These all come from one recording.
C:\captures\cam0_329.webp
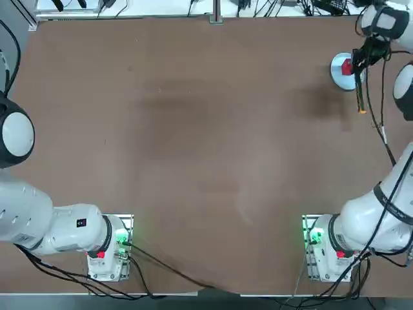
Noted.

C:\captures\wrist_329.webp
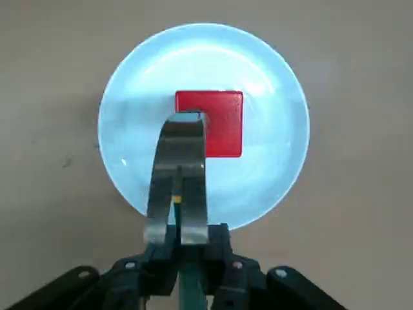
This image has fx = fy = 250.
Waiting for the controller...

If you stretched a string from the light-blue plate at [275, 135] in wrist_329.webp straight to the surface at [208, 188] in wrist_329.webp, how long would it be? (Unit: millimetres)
About 83 mm.
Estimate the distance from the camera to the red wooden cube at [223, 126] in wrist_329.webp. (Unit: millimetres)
About 185 mm.
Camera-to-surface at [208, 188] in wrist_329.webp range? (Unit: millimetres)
About 248 mm.
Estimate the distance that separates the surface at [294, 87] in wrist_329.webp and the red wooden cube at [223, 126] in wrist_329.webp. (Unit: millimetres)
About 82 mm.
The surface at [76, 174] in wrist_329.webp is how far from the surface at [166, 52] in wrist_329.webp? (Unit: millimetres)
About 146 mm.
